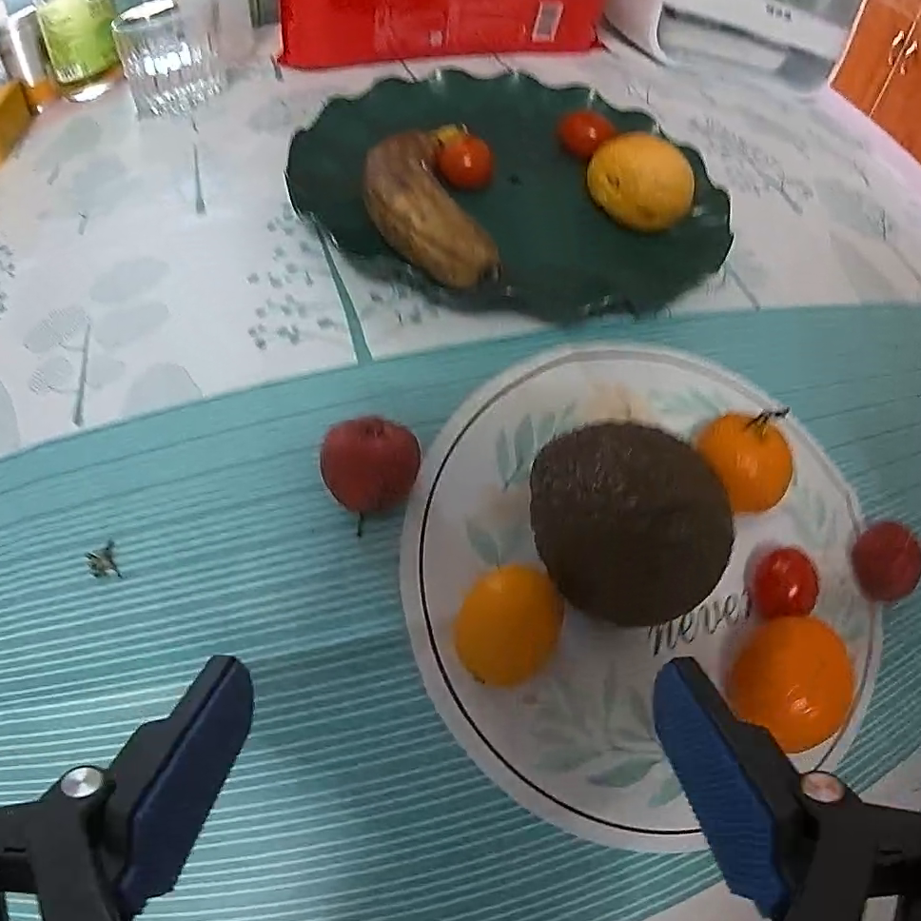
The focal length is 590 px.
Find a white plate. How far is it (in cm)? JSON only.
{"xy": [602, 777], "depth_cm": 17.1}
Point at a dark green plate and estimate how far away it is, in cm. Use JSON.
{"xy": [544, 264], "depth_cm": 25.7}
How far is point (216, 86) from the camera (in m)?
0.343
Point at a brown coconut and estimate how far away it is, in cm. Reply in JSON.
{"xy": [631, 522], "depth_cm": 15.2}
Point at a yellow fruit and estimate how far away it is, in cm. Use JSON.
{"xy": [640, 178], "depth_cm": 24.4}
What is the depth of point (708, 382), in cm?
24.2
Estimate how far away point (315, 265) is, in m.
0.258
